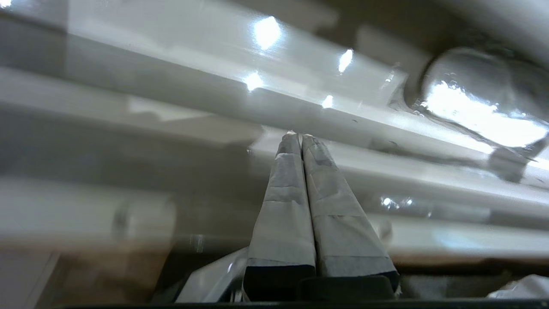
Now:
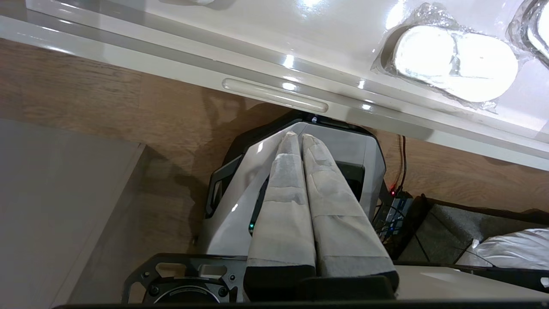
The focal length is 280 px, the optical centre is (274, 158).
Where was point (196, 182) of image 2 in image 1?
[134, 284]
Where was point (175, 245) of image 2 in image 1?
out of view
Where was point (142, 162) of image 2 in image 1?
[52, 283]
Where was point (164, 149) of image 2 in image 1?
[86, 256]
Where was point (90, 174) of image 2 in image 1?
out of view
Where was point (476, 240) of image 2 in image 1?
out of view
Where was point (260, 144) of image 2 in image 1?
[202, 270]
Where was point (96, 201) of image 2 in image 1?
out of view
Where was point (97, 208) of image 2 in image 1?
out of view
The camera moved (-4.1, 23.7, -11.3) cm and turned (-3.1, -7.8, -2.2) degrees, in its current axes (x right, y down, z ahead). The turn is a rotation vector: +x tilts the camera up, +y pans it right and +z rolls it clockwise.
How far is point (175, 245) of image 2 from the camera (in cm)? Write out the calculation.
Match in image 1: out of view, so can't triangulate
Depth ≈ 114.7 cm
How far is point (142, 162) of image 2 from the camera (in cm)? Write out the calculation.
Match in image 1: (52, 283)
Lens distortion: small
With the camera's turn undone = (52, 283) rotated by (3.1, 7.8, 2.2) degrees = (108, 248)
Shift in y = 248 − 162 = 86 px
Pixels from centre = 248 − 158 = 90 px
Depth = (focal length × move down − pixels from centre × move ahead) / shift = (280 × 23.7 − 90 × (-11.3)) / 86 = (6636 − (-1017)) / 86 = 7653 / 86 = 89.0 cm
